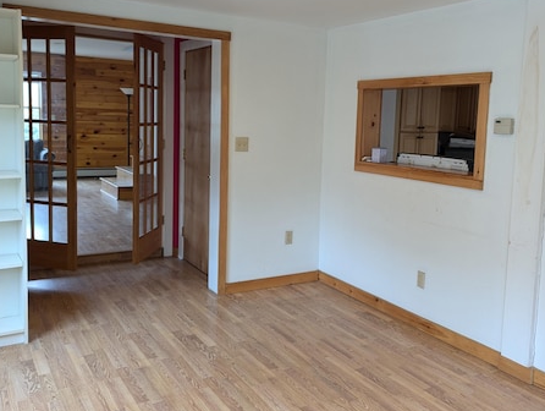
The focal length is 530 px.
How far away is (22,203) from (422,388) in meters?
2.53

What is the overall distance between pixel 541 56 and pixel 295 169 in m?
2.22

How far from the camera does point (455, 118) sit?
5512mm

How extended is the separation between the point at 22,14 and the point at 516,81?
2988mm

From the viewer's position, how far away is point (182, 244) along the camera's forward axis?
535cm

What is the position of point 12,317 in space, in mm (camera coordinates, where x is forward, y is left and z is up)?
(3454, 1621, -696)

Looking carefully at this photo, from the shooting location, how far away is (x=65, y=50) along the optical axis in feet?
14.7

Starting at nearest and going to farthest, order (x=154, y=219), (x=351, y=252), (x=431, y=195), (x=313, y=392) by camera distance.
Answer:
(x=313, y=392), (x=431, y=195), (x=351, y=252), (x=154, y=219)

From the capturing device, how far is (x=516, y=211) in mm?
2958

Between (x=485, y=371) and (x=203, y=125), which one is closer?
(x=485, y=371)

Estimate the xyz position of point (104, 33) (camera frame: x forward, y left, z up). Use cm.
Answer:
(556, 174, 178)

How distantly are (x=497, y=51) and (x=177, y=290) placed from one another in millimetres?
2977

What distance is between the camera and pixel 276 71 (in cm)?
429

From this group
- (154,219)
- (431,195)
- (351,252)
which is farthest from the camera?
(154,219)

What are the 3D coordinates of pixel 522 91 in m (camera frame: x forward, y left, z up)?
(2.87, -1.38, 0.63)

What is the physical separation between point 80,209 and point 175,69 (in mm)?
3203

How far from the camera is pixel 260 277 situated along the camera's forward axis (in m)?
4.51

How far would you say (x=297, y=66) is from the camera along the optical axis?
4.37 metres

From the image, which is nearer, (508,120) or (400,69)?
(508,120)

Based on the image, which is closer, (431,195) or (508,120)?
(508,120)

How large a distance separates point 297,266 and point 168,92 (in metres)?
2.11

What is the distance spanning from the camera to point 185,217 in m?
5.28

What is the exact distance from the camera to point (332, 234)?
4.59m
